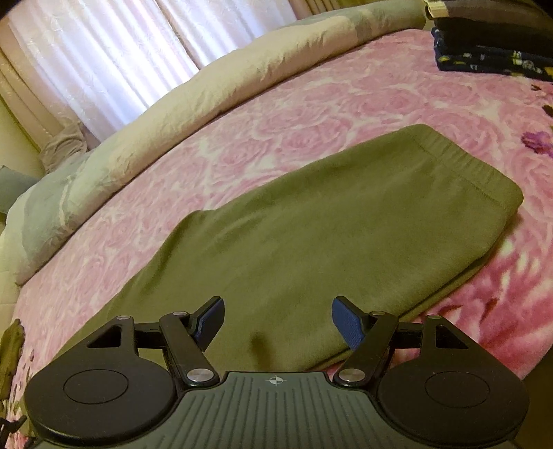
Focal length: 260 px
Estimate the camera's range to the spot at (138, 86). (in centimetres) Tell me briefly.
In camera coordinates, the spot at (138, 86) has a depth of 140.6 cm.
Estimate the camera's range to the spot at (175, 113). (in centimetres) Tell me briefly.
In camera coordinates, the spot at (175, 113) has a depth of 62.0 cm.
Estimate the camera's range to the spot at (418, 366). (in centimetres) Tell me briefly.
In camera coordinates, the spot at (418, 366) has a depth of 5.6 cm.
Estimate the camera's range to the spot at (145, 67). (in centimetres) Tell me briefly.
In camera coordinates, the spot at (145, 67) has a depth of 133.1 cm.
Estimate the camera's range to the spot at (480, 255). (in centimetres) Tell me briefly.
In camera coordinates, the spot at (480, 255) has a depth of 13.5 cm.
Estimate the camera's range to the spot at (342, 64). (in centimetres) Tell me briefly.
In camera coordinates, the spot at (342, 64) has a depth of 54.6 cm.
